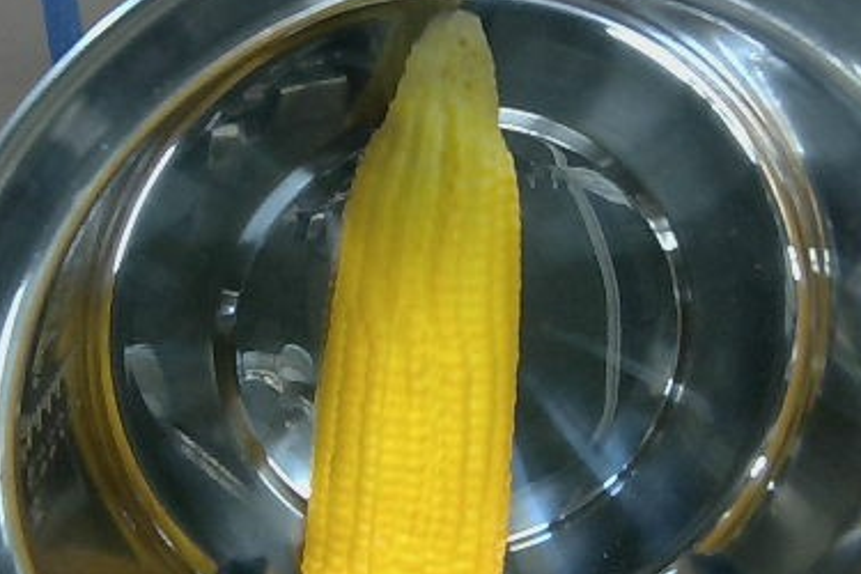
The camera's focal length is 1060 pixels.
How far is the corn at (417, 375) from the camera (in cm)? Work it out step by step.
Actual size ≈ 4.6 cm
Edge pixels: (322, 367), (514, 385)
Size in pixels = √((514 - 322)² + (385 - 367)²) = 193 px
Distance from the camera = focal length × actual size / size in pixels = 1060 × 4.6 / 193 = 25.3 cm
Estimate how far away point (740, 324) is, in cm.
28.8
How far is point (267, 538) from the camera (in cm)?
29.3
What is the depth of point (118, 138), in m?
0.185
